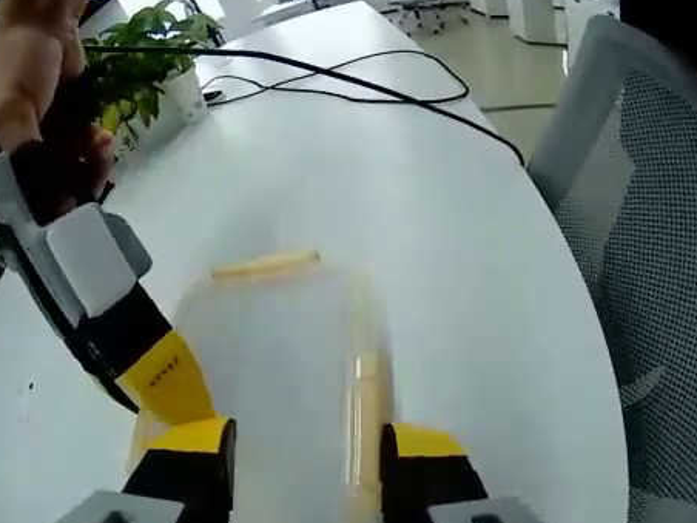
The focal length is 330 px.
> Is the spot at pixel (272, 374) further away from the camera than the spot at pixel (128, 168)? (Y/N)
N
> For this image, determine the depth of the spot at pixel (545, 91). I need it in mm. A rough figure will do.
It's roughly 1808 mm from the lens.
> What's the depth of the spot at pixel (406, 199) in this frame (mm)? A rough figure will do.
277 mm, roughly.
